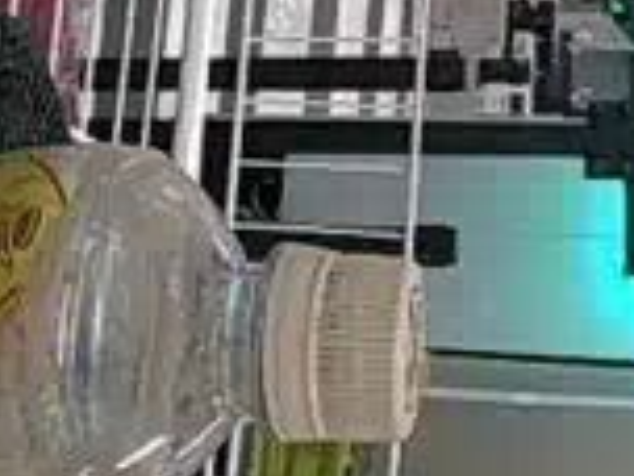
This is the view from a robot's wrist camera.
is the point at (569,344) closer than 1.3m to the camera
Yes or no?
no
Need the closer of the point at (485,27) and the point at (565,286) to the camera.
the point at (565,286)
I want to know how far the point at (548,469) is from the camera.
1.85m
Give me the direct distance from the point at (565,286) to the point at (548,469).
0.41m
Compute the norm of the vector from the point at (448,444) to the point at (569,344).
0.34m
Tell me how far into the scene the point at (273,473) sits, measured from the camera.
1.68m
In this picture, how far from the camera is the point at (565,22)?
8.48m
Let me know the depth of the point at (448,444).
1.92m
